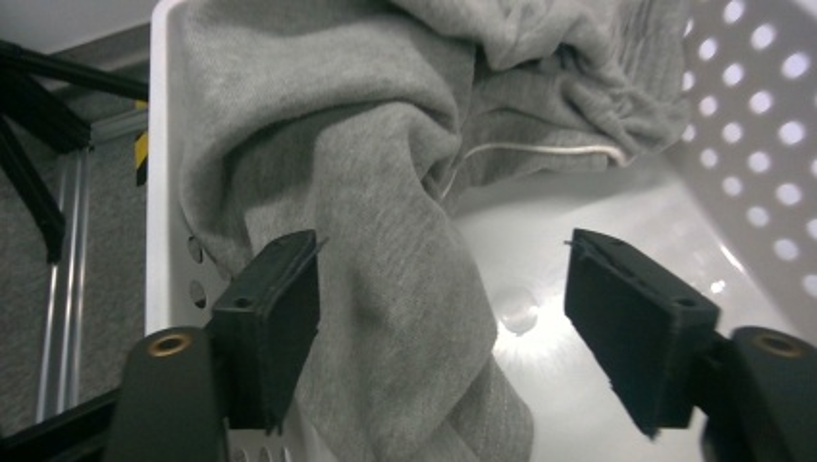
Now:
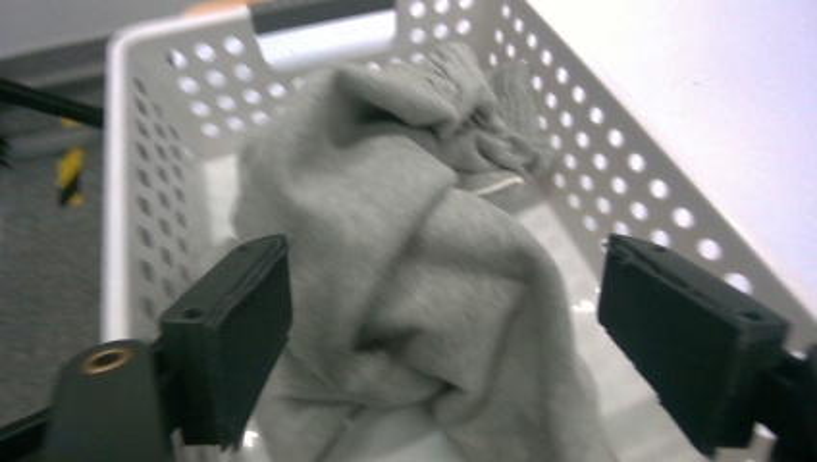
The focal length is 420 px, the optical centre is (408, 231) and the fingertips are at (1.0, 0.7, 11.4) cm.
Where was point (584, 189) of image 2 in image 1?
[754, 172]
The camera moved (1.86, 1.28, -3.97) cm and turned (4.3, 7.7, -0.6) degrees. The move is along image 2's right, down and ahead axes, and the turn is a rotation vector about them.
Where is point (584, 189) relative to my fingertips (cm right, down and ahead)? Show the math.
In image 1: (754, 172)
Lens distortion: small
Without the rotation = (754, 172) rotated by (-4.3, -7.7, 0.6) degrees = (667, 211)
Shift in x = 667 - 584 = 83 px
Pixels from centre = 667 - 408 = 259 px
Depth = (focal length * move right - pixels from centre * move ahead) / shift = (420 * 1.86 - 259 * (-3.97)) / 83 = (781.2 - (-1028.23)) / 83 = 1809.43 / 83 = 21.8 cm
Right of the camera = (x - centre x) * depth / focal length = (584 - 408) * 21.8 / 420 = 9.1 cm
Down from the camera = (y - centre y) * depth / focal length = (189 - 231) * 21.8 / 420 = -2.2 cm
From the fingertips = (right, down, depth) - fingertips = (9.1, -2.2, 21.8) - (1.0, 0.7, 11.4) = (8.1, -2.9, 10.4) cm
Between the fingers? no
